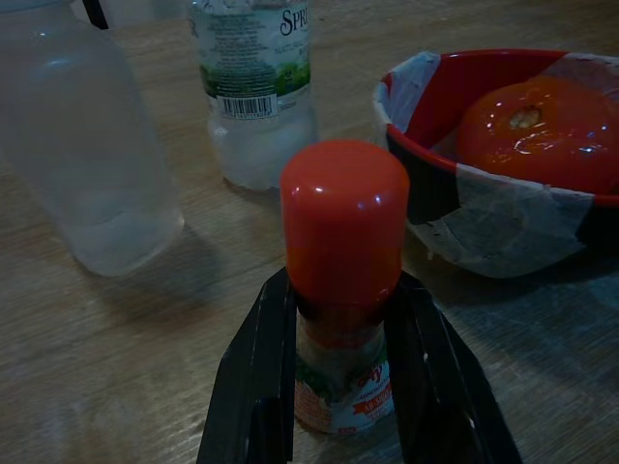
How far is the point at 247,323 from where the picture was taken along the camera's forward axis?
7.8 cm

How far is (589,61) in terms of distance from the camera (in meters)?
0.180

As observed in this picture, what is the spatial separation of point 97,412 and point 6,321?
0.225 feet

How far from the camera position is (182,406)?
0.460 feet

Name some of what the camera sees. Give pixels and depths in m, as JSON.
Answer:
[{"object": "small red-capped bottle", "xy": [343, 291], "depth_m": 0.079}]

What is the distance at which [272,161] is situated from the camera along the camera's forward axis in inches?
8.67

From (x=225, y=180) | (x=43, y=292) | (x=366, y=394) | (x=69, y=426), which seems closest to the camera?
(x=366, y=394)

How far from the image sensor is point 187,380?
147 mm

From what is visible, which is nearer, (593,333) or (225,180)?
(593,333)

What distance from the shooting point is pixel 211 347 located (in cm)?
15.6

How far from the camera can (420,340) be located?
7.3cm

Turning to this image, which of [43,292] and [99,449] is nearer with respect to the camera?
[99,449]

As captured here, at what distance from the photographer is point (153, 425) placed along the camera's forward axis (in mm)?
136

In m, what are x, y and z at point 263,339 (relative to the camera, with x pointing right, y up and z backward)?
(-0.009, -0.020, -0.074)

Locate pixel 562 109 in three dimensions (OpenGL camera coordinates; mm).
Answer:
(105, 53, -163)

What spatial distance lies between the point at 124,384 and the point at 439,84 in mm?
198

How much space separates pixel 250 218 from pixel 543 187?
0.142 meters

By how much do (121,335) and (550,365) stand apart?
0.171 meters
